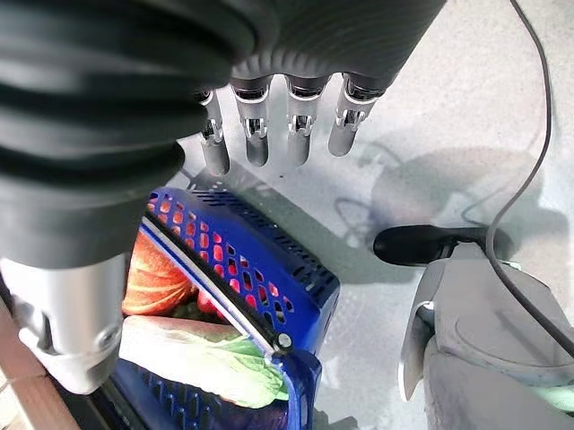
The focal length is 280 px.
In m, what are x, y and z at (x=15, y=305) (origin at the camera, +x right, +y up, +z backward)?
(-0.059, -0.018, -0.065)

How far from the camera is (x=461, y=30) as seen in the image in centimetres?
48.1

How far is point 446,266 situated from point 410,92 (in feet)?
1.16

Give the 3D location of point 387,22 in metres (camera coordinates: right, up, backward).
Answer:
(0.029, 0.052, -0.073)

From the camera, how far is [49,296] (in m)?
0.06

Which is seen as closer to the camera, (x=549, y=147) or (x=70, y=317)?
(x=70, y=317)

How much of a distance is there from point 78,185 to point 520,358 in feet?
0.84

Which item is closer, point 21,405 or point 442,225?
point 21,405

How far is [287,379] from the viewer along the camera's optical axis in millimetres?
274

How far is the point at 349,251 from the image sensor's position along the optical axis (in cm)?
62.3

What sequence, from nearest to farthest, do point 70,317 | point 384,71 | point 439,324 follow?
point 70,317
point 384,71
point 439,324

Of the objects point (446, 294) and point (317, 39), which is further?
point (446, 294)

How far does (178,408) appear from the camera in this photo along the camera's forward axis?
46.8cm

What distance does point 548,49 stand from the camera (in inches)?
17.13

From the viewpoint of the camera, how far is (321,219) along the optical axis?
25.12 inches

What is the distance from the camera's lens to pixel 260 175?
0.69m

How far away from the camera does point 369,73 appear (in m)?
0.10

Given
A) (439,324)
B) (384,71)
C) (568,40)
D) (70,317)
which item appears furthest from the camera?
(568,40)

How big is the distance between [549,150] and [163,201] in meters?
0.61

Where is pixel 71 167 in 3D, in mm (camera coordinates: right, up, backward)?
(-36, 11, -50)

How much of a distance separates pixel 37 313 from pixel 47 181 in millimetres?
33

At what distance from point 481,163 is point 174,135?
0.58 metres

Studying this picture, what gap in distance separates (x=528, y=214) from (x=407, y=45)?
1.813 ft
